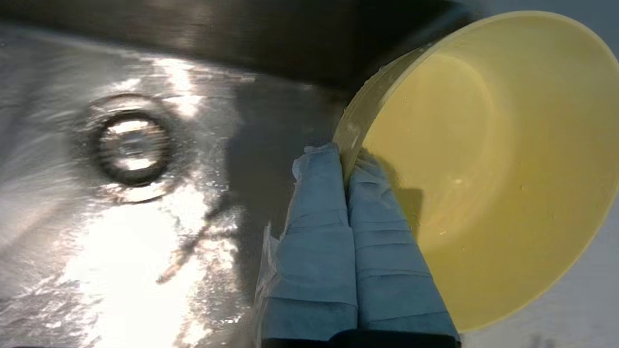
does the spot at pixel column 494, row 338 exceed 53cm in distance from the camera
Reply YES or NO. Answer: NO
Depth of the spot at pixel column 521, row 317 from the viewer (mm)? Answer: 277mm
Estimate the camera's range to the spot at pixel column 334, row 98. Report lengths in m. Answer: 0.467m
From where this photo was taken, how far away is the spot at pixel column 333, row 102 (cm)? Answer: 46.7cm
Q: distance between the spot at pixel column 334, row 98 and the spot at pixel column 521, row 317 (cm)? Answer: 31.1cm
